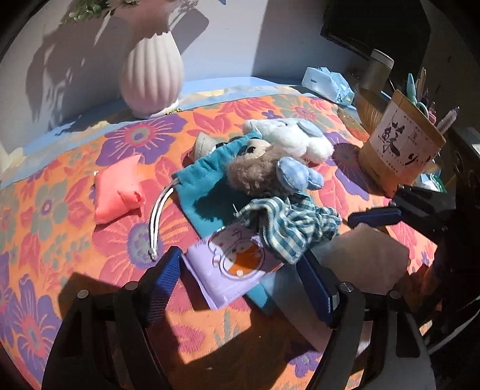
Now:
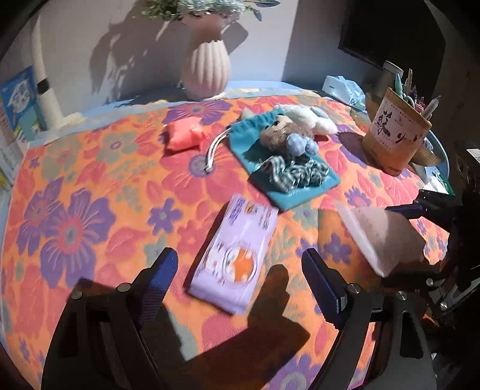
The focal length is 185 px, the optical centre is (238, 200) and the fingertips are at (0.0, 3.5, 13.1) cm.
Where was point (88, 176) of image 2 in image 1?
[26, 258]
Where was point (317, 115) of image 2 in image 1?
[308, 135]
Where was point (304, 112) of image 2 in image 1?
[291, 136]
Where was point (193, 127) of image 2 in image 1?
[124, 184]
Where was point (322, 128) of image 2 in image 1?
[315, 154]
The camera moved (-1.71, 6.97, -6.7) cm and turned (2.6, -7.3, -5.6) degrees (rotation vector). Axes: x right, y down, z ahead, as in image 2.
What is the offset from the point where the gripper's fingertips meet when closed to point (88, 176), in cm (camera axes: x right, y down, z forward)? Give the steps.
Same point in image 1: (26, 258)
Lens distortion: too large to triangulate
Depth ≈ 16.9 cm
Right of the camera ≈ -18.4 cm
Down from the camera ≈ -2.9 cm
From the fingertips = (right, down, depth) − fingertips = (-18.4, -2.9, 16.9) − (0.0, 3.5, 13.1) = (-18.4, -6.4, 3.8) cm
Is that point where the fingertips would close? no
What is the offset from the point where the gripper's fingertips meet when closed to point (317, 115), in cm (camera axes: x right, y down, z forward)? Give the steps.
Same point in image 1: (308, 135)
Lens distortion: too large to triangulate
Depth ≈ 21.7 cm
Right of the camera ≈ 10.8 cm
Down from the camera ≈ -11.6 cm
From the fingertips = (right, down, depth) − fingertips = (10.8, -11.6, 21.7) − (0.0, 3.5, 13.1) = (10.8, -15.1, 8.6) cm
Is that point where the fingertips would close? no
